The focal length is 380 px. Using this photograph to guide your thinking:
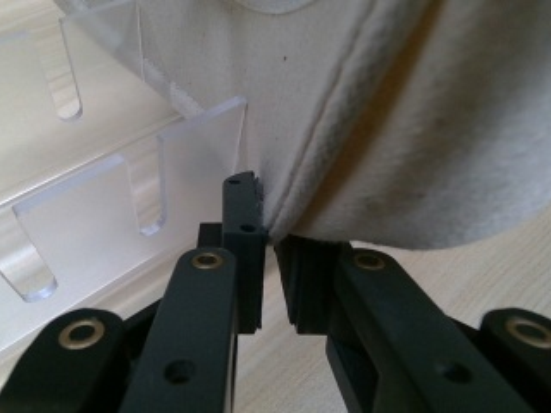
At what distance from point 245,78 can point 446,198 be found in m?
0.06

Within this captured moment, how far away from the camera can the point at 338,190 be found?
75 millimetres

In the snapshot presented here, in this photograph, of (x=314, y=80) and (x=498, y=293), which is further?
(x=498, y=293)

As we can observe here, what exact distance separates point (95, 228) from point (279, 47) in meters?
0.07

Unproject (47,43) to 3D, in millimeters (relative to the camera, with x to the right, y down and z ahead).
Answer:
(-135, -96, 208)

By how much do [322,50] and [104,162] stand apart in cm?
5.9

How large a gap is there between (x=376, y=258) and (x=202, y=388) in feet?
0.15

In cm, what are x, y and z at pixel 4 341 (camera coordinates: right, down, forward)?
(-8.7, 4.3, 11.2)

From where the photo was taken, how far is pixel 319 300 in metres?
0.09

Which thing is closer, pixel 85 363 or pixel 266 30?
pixel 85 363

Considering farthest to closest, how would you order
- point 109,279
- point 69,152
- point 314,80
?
point 69,152, point 109,279, point 314,80

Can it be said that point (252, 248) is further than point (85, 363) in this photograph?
Yes

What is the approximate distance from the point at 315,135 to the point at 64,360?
5.5 cm

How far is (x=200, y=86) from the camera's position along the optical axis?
0.14 metres

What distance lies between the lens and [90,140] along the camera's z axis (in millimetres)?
160

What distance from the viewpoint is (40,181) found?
155mm

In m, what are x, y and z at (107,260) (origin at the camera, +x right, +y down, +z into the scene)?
(-0.056, 0.018, 0.119)

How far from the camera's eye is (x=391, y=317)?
0.06 metres

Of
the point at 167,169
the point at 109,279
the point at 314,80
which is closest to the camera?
the point at 314,80

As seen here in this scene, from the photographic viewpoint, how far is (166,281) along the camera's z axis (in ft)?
0.47

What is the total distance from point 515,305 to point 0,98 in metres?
0.21

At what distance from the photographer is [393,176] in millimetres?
66

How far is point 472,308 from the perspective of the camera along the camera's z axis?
0.522 feet
